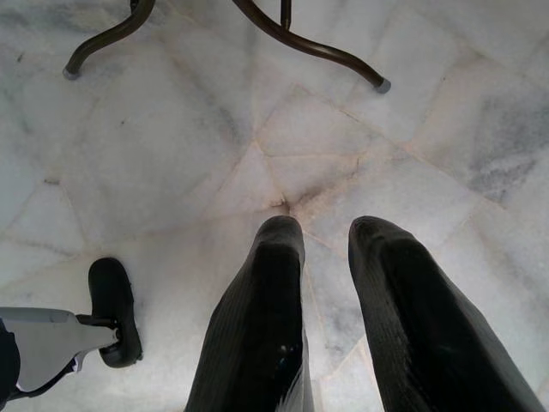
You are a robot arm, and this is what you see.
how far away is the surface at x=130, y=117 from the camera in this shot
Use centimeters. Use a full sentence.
From the viewpoint of this photo, the surface at x=130, y=117 is 69 centimeters away.

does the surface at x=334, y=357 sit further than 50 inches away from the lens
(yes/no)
No.

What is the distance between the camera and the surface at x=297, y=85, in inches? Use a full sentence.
In this image, the depth of the surface at x=297, y=85 is roughly 27 inches.

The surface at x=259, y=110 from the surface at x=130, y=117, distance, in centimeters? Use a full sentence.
The estimated distance from the surface at x=130, y=117 to the surface at x=259, y=110 is 26 centimeters.

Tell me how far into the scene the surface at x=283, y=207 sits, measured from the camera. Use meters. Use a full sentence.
The surface at x=283, y=207 has a depth from the camera of 0.66 meters.

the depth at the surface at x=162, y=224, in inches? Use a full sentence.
The camera is separated from the surface at x=162, y=224 by 26 inches.

